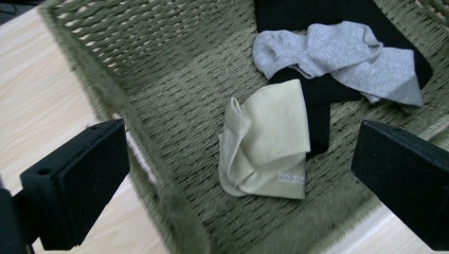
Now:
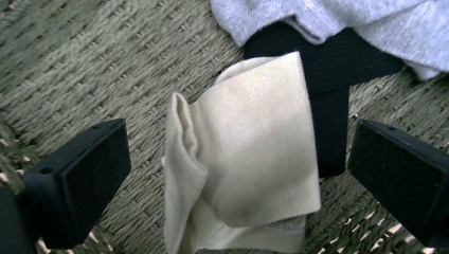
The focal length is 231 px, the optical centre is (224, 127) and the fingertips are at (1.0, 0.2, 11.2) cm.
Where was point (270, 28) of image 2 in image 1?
[285, 70]
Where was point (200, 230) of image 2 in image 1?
[240, 172]
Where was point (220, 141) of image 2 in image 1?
[256, 118]
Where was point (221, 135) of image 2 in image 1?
[257, 115]
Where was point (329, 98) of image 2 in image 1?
[318, 109]
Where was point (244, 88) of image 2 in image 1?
[270, 94]
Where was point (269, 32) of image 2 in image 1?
[284, 72]
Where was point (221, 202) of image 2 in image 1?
[255, 150]
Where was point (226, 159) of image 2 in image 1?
[259, 128]
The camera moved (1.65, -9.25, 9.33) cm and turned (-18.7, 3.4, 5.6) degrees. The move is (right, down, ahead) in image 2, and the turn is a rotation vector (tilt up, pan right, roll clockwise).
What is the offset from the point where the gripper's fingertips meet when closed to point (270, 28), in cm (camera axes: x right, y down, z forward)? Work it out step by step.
Same point in image 1: (285, 70)
Lens distortion: small
Without the rotation = (285, 70) rotated by (18.7, -3.4, -5.6) degrees = (268, -25)
Parallax in y = -25 - 28 = -53 px
Pixels from centre = -25 - 127 = -152 px
Depth = (focal length · move down - pixels from centre · move ahead) / parallax = (231 · (-9.25) - (-152) · 9.33) / (-53) = (-2136.75 - (-1418.16)) / (-53) = -718.59 / (-53) = 13.6 cm
Right of the camera = (x - centre x) · depth / focal length = (270 - 224) · 13.6 / 231 = 2.7 cm
Down from the camera = (y - centre y) · depth / focal length = (28 - 127) · 13.6 / 231 = -5.8 cm
From the fingertips = (right, down, depth) - fingertips = (2.7, -5.8, 13.6) - (1.0, 0.2, 11.2) = (1.7, -6.0, 2.4) cm
Between the fingers? no
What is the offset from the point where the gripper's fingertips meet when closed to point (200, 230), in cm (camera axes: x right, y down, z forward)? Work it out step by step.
Same point in image 1: (240, 172)
Lens distortion: small
Without the rotation = (240, 172) rotated by (18.7, -3.4, -5.6) degrees = (227, 95)
Parallax in y = 95 - 230 = -135 px
Pixels from centre = 95 - 127 = -32 px
Depth = (focal length · move down - pixels from centre · move ahead) / parallax = (231 · (-9.25) - (-32) · 9.33) / (-135) = (-2136.75 - (-298.56)) / (-135) = -1838.19 / (-135) = 13.6 cm
Right of the camera = (x - centre x) · depth / focal length = (200 - 224) · 13.6 / 231 = -1.4 cm
Down from the camera = (y - centre y) · depth / focal length = (230 - 127) · 13.6 / 231 = 6.1 cm
From the fingertips = (right, down, depth) - fingertips = (-1.4, 6.1, 13.6) - (1.0, 0.2, 11.2) = (-2.4, 5.9, 2.4) cm
Between the fingers? no
